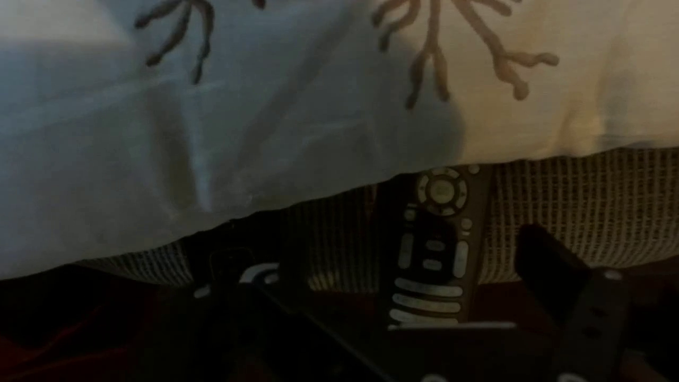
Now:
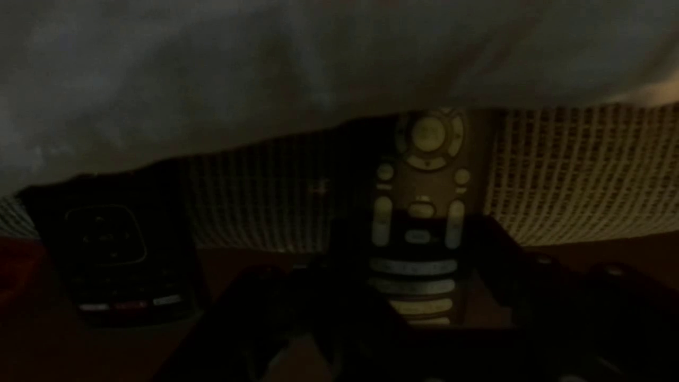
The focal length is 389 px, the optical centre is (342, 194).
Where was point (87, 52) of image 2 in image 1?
[281, 148]
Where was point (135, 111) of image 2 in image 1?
[295, 174]
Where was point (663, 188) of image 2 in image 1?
[639, 218]
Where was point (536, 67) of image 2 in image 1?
[494, 139]
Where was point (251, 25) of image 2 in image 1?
[353, 131]
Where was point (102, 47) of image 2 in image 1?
[288, 145]
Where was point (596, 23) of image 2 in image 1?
[519, 117]
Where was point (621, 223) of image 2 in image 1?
[616, 249]
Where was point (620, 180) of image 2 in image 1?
[602, 214]
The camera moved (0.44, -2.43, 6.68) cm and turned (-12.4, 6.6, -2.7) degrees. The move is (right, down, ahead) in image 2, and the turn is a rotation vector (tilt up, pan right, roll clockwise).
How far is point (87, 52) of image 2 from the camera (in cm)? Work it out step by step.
Same point in image 1: (281, 148)
Lens distortion: small
With the camera's turn undone = (281, 148) rotated by (12.4, -6.6, 2.7) degrees = (234, 52)
Shift in x = 234 - 87 = 147 px
Pixels from centre = 234 - 342 = -108 px
Depth = (focal length · move right - pixels from centre · move ahead) / shift = (389 · 0.44 - (-108) · 6.68) / 147 = (171.16 - (-721.44)) / 147 = 892.6 / 147 = 6.1 cm
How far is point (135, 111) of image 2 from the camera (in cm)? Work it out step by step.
Same point in image 1: (295, 174)
Lens distortion: small
With the camera's turn undone = (295, 174) rotated by (12.4, -6.6, 2.7) degrees = (249, 82)
Shift in x = 249 - 135 = 114 px
Pixels from centre = 249 - 342 = -93 px
Depth = (focal length · move right - pixels from centre · move ahead) / shift = (389 · 0.44 - (-93) · 6.68) / 114 = (171.16 - (-621.24)) / 114 = 792.4 / 114 = 7.0 cm
